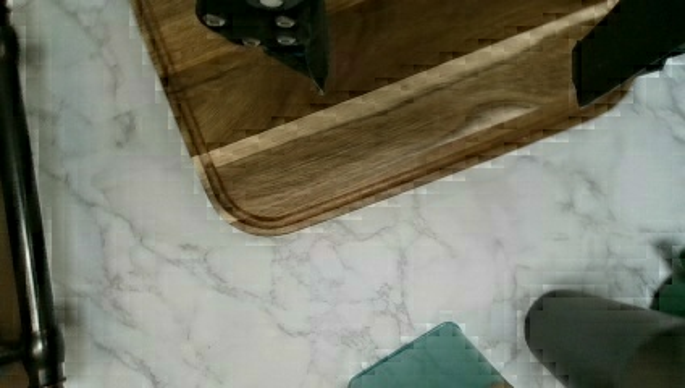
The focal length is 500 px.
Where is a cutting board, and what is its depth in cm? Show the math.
Pixel: (449, 91)
Endpoints: (176, 118), (592, 118)
Span in pixels = 592 − 176 = 416 px
True span ≈ 35.3 cm
Distance from the camera = focal length × true span / span in pixels = 500 × 35.3 / 416 = 42.4 cm
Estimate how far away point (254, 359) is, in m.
0.43
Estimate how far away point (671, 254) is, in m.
0.44
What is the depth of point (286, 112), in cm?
42.1
